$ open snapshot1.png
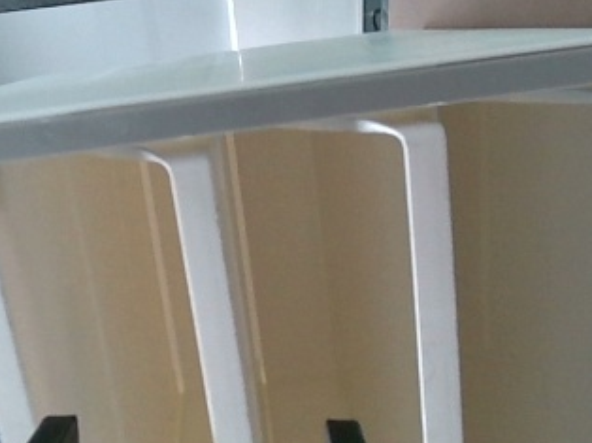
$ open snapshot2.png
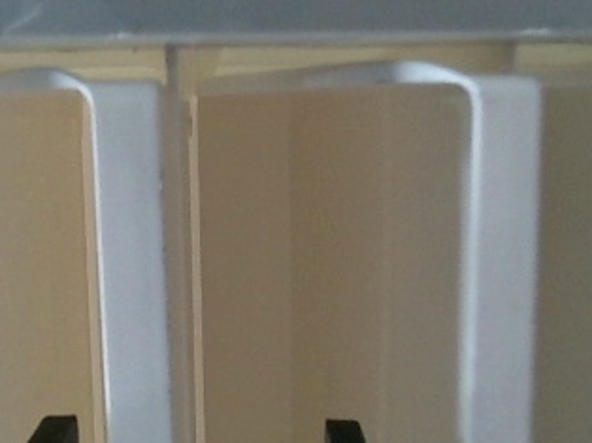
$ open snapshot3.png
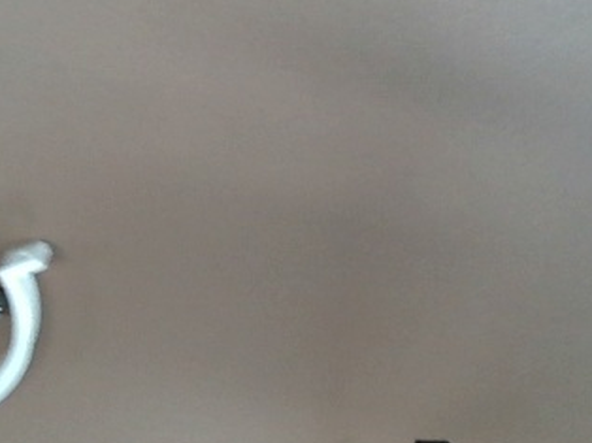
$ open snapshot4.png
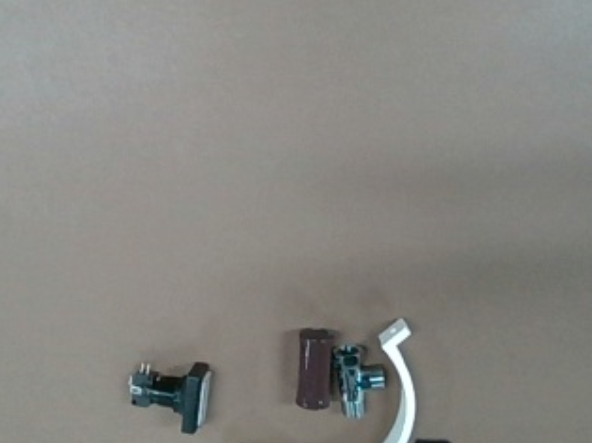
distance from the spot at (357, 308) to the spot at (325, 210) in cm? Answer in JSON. {"result_cm": 8.7}
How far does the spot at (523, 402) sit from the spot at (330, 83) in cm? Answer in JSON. {"result_cm": 31.8}
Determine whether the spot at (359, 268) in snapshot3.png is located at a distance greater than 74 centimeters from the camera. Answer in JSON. {"result": false}
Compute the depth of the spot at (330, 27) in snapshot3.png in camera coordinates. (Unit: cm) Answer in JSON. {"result_cm": 42.5}
